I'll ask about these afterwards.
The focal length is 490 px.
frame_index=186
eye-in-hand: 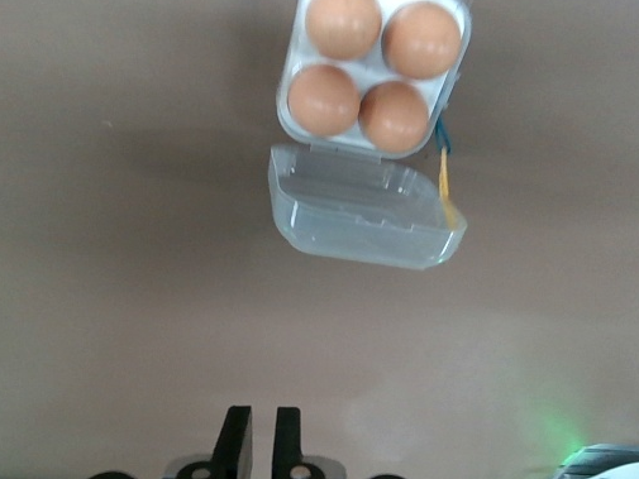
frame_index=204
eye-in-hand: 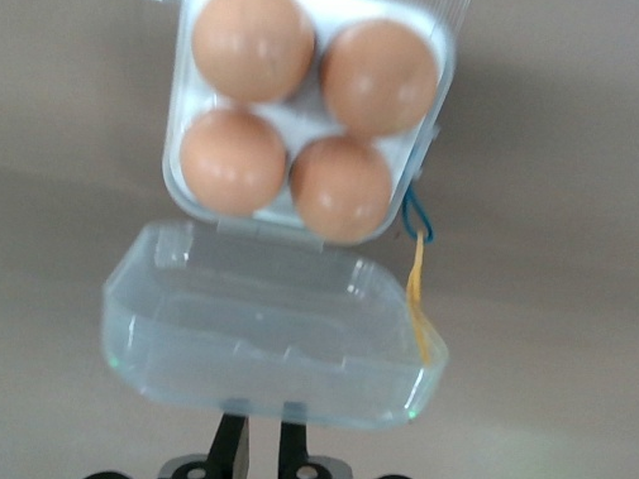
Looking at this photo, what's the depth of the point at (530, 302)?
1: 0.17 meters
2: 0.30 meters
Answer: 2
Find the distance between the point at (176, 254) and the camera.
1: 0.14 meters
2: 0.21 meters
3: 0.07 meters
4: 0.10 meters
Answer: 2
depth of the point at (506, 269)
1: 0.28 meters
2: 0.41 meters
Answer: 1
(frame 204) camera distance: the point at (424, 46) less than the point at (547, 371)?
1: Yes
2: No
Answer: 1
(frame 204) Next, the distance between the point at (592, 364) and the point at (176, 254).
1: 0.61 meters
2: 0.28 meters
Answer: 2
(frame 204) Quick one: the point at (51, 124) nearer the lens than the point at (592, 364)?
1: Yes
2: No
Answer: 1
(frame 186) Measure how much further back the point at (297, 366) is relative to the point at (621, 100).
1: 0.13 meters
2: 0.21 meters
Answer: 1
